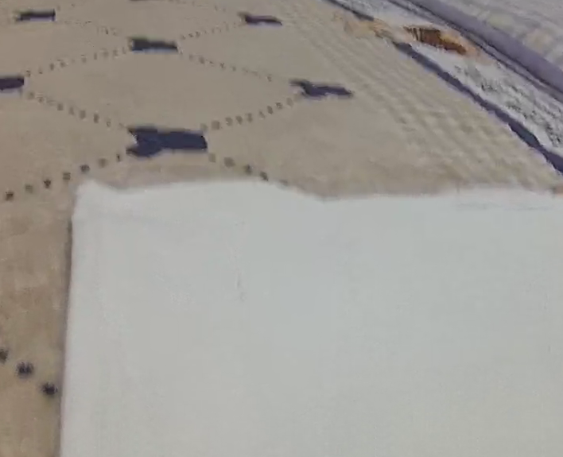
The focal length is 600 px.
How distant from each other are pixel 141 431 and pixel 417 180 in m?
0.293

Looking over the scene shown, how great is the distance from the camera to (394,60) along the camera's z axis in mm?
739

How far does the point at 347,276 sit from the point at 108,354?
0.116 m

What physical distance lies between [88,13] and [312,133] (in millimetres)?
482

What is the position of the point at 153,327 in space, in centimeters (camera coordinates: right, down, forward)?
(-4.9, 3.6, 21.9)

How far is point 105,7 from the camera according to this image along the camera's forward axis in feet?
2.655

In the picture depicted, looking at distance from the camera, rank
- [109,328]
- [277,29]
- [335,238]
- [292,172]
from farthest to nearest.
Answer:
[277,29], [292,172], [335,238], [109,328]

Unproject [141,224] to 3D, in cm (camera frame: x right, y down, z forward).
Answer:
(-6.5, -0.3, 27.4)

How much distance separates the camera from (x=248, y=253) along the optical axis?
0.271 metres

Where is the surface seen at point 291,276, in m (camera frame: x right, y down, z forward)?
(0.004, 0.021, 0.263)

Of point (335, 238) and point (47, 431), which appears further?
point (335, 238)

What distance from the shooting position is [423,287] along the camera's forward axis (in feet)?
0.892

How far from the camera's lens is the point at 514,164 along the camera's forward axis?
485mm

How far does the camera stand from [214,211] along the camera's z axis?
29.7 centimetres

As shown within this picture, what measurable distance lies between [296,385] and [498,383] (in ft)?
0.276

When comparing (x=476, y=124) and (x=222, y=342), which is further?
(x=476, y=124)

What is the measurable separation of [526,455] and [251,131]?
32.6 cm

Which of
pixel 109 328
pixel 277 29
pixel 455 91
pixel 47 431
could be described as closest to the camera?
pixel 47 431

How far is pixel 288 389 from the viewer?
8.05 inches

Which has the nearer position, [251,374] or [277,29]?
[251,374]

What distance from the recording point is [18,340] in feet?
0.734

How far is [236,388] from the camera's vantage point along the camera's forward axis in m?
0.200

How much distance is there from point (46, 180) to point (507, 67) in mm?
730
